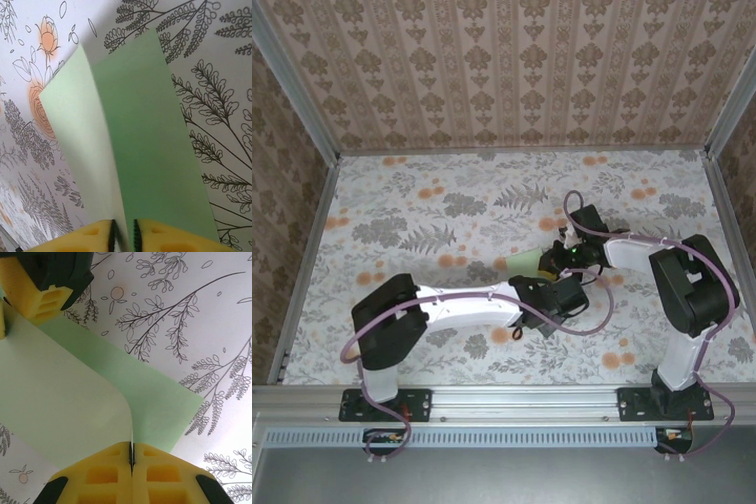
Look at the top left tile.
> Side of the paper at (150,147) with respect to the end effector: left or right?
The answer is right.
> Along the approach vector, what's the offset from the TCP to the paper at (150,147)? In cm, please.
1.2 centimeters in the pointing direction.
